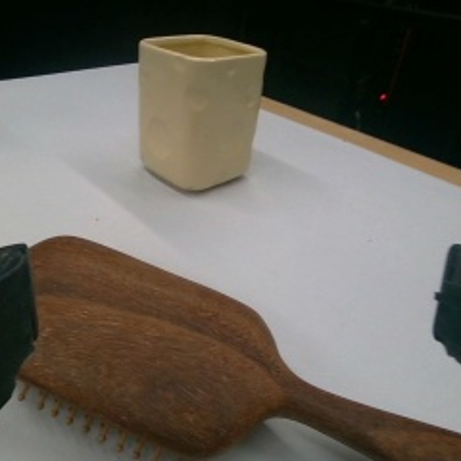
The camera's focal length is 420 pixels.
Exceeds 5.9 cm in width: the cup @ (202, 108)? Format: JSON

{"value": true}

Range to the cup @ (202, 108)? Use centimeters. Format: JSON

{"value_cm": 30.7}

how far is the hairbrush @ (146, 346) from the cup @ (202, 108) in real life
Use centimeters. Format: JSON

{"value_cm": 19.9}

